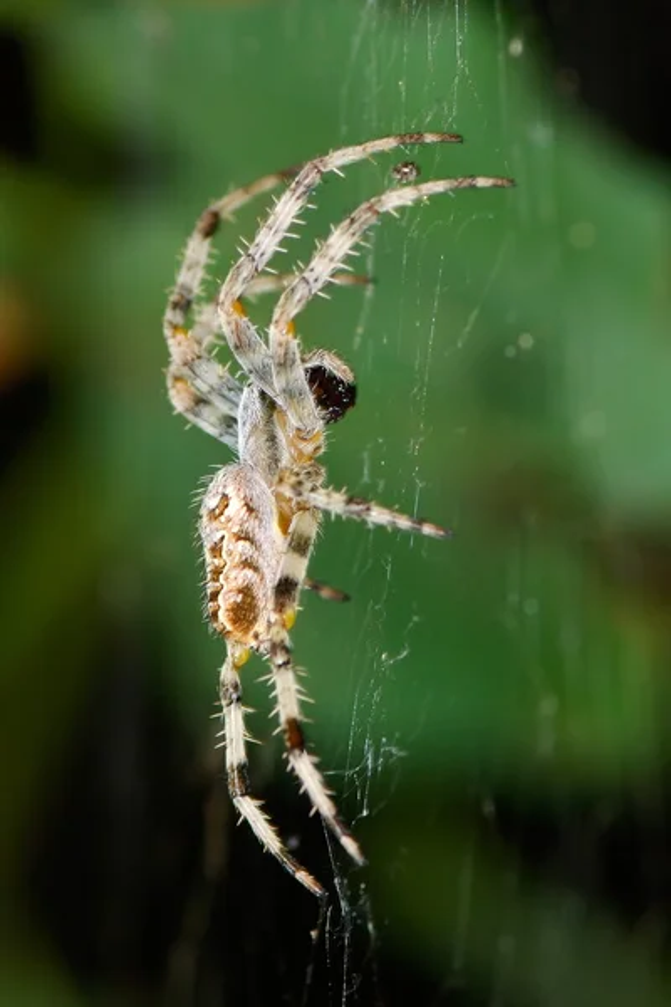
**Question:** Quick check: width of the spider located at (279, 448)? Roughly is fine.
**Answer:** A gripper closing on the spider located at (279, 448) needs an opening of about 10 mm.

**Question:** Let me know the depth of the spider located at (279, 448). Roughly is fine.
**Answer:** The camera depth at the spider located at (279, 448) is 58 mm.

